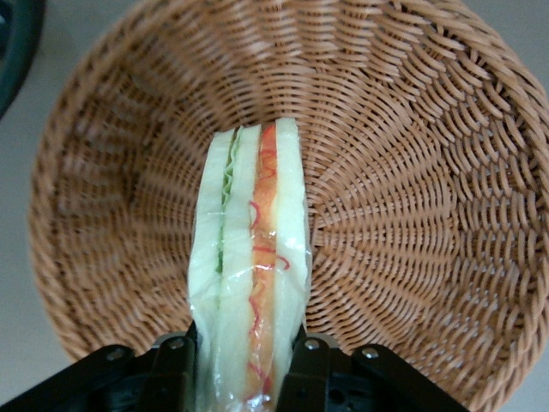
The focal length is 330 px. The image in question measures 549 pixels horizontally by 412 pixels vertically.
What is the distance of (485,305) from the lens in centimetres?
19.8

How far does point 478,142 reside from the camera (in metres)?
0.189

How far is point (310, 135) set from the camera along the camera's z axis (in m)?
0.213

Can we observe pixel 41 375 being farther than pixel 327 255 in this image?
Yes

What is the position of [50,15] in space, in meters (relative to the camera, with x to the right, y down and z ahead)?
(-0.154, -0.132, 0.226)

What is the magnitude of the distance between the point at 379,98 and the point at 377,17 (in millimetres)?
47

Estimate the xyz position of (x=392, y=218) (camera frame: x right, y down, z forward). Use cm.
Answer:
(7.4, 0.5, 21.4)

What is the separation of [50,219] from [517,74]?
259mm

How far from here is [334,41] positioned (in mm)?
195

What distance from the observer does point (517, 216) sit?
184 mm

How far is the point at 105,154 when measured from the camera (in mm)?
202

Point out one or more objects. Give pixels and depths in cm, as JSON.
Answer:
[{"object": "sandwich", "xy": [250, 283], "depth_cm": 13.0}]

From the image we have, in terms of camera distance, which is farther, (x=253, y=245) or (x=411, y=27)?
(x=411, y=27)

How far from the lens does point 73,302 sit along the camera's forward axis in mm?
197

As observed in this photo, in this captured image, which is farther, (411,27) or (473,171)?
(473,171)

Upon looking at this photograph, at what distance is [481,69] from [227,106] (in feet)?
0.472

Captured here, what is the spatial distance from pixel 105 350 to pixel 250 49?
17.6 cm

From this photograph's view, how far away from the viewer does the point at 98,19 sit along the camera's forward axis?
0.225 m
